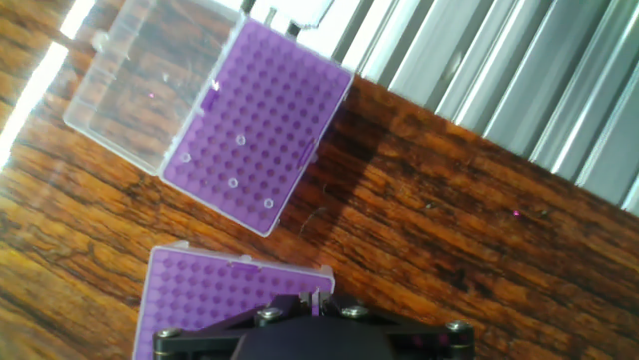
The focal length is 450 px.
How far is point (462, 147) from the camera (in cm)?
33.8
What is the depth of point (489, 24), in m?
0.343
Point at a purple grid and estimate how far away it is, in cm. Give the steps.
Position in the image: (250, 141)
Edge pixels: (213, 208), (301, 48)
Apparent size = sqrt((301 - 213)^2 + (208 - 48)^2) = 183 px
True size ≈ 12.0 cm
Distance from the camera = focal length * true size / apparent size = 450 * 12.0 / 183 = 29.5 cm
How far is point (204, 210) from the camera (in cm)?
34.1
